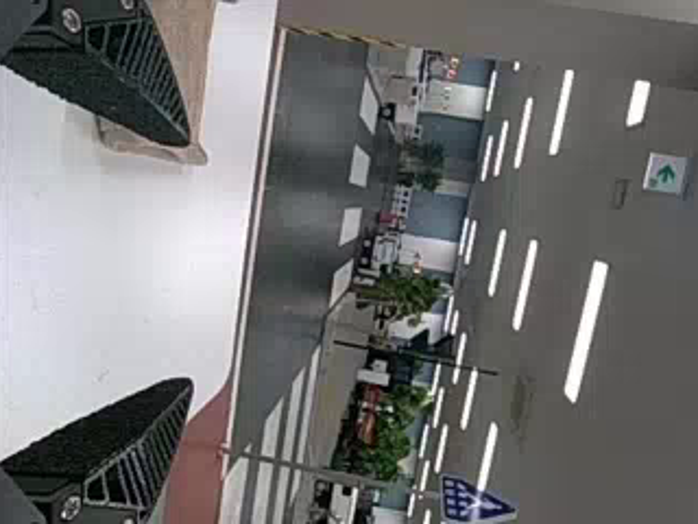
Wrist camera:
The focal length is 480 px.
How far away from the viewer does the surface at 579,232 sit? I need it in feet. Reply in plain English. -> In this image, the depth of the surface at 579,232 is roughly 15.6 feet.
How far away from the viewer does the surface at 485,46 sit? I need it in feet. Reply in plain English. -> In this image, the depth of the surface at 485,46 is roughly 8.4 feet.
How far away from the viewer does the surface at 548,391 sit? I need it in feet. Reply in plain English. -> In this image, the depth of the surface at 548,391 is roughly 15.9 feet.
